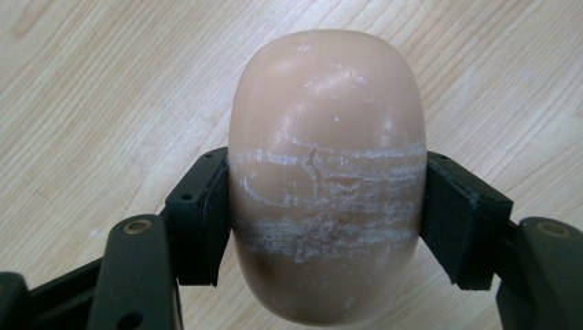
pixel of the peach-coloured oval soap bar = (327, 124)
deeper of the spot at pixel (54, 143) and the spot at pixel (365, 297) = The spot at pixel (54, 143).
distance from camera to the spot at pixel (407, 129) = 68 mm.
